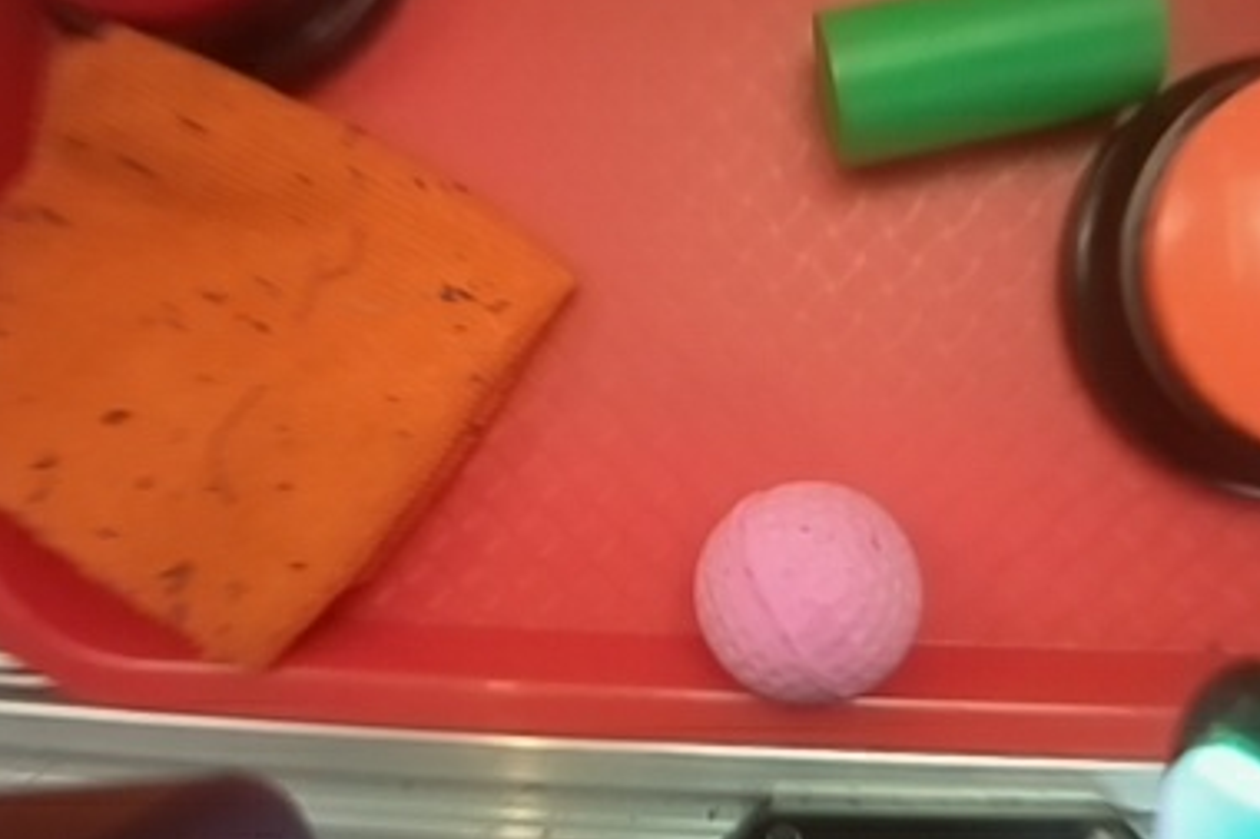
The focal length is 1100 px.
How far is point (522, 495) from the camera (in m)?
0.219
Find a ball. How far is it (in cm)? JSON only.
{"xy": [804, 588], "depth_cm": 18.0}
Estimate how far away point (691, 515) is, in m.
0.218
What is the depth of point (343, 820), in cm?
21.3
